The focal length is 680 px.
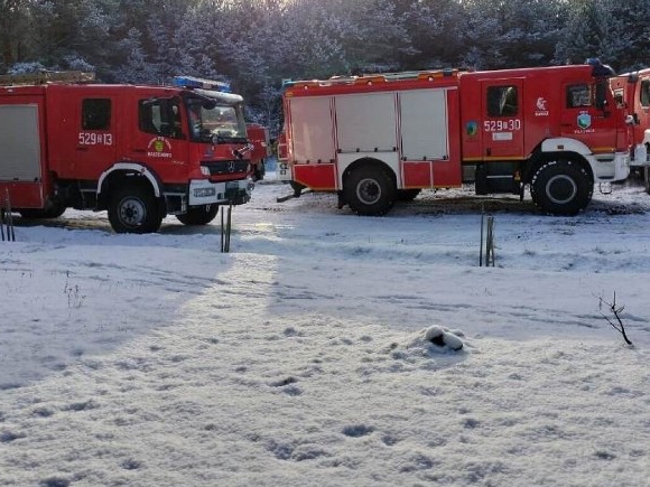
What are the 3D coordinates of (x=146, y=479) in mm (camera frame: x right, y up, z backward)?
(-793, -1052, -3172)

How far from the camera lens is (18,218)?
14.3 metres

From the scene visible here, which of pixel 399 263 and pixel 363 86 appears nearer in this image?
pixel 399 263

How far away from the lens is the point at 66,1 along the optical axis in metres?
30.9

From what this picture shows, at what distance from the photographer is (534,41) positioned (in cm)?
3322

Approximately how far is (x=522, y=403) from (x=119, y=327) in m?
3.27

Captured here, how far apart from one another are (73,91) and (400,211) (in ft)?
21.6

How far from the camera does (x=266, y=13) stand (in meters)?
36.4

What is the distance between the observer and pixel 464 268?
24.9 ft

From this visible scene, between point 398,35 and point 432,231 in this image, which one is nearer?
point 432,231

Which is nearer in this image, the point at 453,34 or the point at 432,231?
the point at 432,231

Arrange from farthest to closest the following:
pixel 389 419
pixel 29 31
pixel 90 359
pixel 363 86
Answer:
pixel 29 31 → pixel 363 86 → pixel 90 359 → pixel 389 419

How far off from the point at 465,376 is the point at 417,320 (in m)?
1.33

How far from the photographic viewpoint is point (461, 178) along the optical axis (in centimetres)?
1295

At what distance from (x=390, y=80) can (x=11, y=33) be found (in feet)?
76.0

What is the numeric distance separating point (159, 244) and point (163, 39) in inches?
1088

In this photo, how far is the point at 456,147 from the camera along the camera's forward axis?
12832 millimetres

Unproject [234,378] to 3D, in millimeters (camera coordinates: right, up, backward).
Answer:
(-559, -845, -4371)

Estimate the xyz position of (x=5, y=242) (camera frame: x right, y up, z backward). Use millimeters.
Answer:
(-4834, 31, -10715)

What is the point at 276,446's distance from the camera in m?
3.44

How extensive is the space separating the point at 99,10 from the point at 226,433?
106 ft

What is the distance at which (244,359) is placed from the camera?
4731mm

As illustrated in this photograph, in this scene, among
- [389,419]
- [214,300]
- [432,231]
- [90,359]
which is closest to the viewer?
[389,419]
